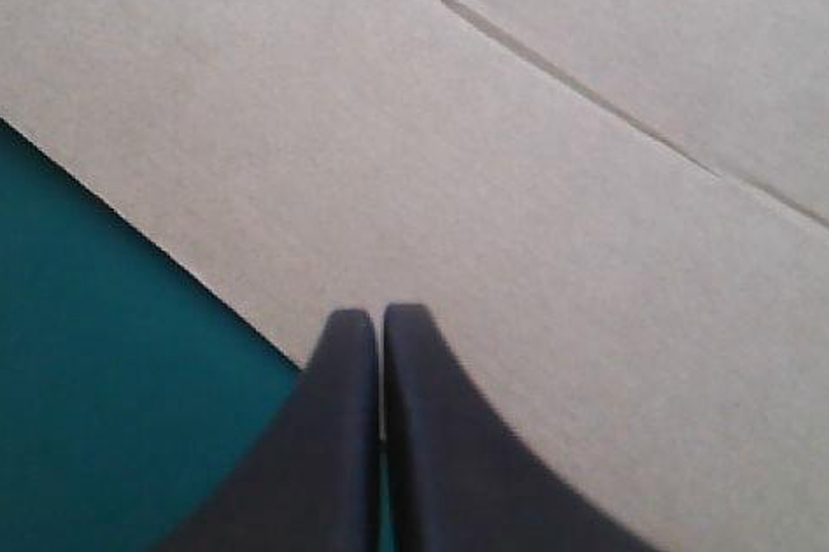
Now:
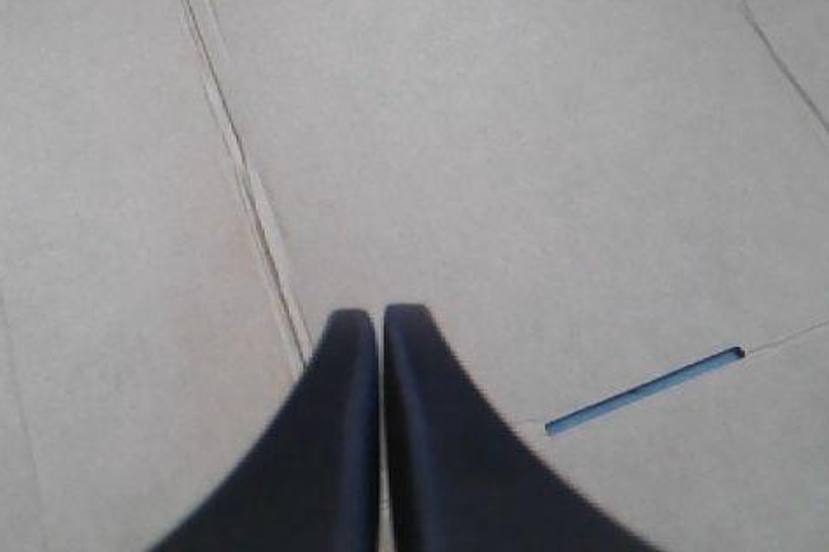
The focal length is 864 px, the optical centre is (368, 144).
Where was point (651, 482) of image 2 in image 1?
[695, 321]
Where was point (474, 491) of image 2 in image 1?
on the gripper
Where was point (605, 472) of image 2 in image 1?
[642, 309]
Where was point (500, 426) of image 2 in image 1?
on the gripper
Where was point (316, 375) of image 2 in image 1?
on the gripper
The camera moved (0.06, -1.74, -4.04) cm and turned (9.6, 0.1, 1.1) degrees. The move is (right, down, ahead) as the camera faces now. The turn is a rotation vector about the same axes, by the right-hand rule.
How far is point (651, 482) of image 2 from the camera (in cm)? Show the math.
Same point in image 1: (695, 321)
Lens distortion: small
Corrected for the turn = (695, 321) rotated by (-9.6, -0.1, -1.1) degrees = (714, 472)
Parallax in x = 714 − 651 = 63 px
Pixels from centre = 714 − 368 = 346 px
Depth = (focal length × move right − pixels from centre × move ahead) / parallax = (864 × 0.06 − 346 × (-4.04)) / 63 = (51.84 − (-1397.84)) / 63 = 1449.68 / 63 = 23.0 cm
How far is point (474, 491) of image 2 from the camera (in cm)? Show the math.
Same point in image 1: it moves with the camera, so can't triangulate
Depth ≈ 7.3 cm
